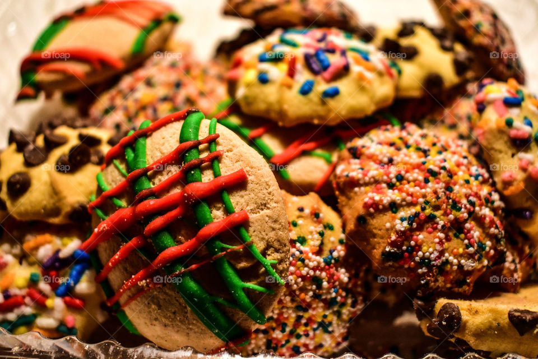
the chocolate chip near (445, 321) distance to camera (meters)	0.142
distance the red icing drizzle near (181, 250) to the round cookie near (190, 233) (meters)	0.005
the round cookie near (190, 233) depth (from camera) (meters)	0.135
the red icing drizzle near (181, 250) camera distance (meters)	0.131
real distance pixel (402, 173) to the chocolate chip near (445, 321) (meters)	0.035
depth at pixel (402, 173) (meters)	0.149
